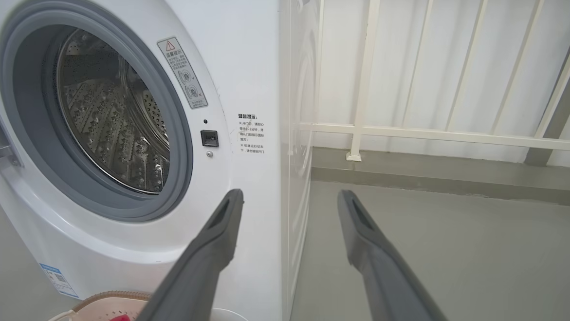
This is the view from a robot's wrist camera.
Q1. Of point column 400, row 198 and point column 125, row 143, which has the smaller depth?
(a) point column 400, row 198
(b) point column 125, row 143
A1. b

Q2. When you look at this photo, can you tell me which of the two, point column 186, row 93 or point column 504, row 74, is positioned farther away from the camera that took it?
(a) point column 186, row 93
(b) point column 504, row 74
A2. b

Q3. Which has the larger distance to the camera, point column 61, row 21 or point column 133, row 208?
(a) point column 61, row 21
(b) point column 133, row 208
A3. b

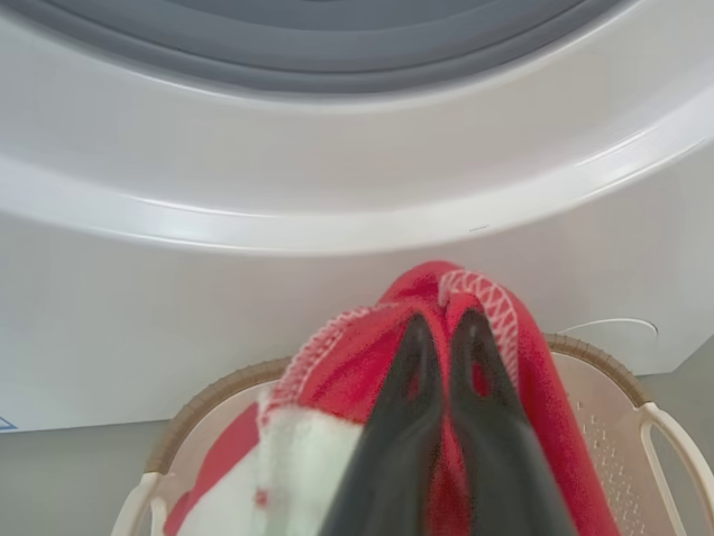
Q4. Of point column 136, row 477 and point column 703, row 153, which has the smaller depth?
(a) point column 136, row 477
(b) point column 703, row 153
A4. b

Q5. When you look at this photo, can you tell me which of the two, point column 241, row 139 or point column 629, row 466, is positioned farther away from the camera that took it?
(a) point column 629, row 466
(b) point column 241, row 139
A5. a

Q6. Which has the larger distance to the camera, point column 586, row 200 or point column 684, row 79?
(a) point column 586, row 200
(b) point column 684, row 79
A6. a

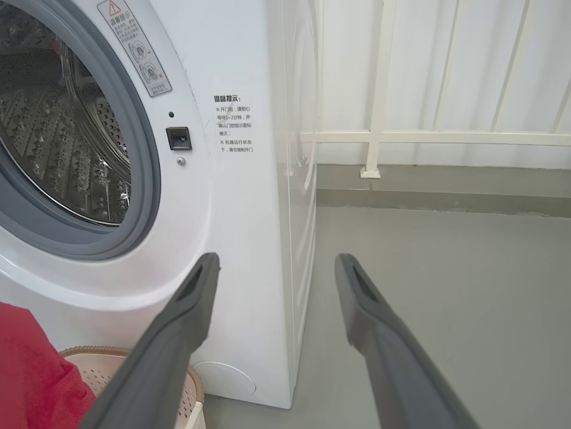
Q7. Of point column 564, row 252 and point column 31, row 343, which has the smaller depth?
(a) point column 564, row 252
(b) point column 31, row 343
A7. b

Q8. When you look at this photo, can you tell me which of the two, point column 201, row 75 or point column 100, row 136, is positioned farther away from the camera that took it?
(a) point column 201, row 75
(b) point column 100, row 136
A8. b

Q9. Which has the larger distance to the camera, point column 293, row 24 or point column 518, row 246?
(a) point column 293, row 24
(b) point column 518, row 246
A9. b

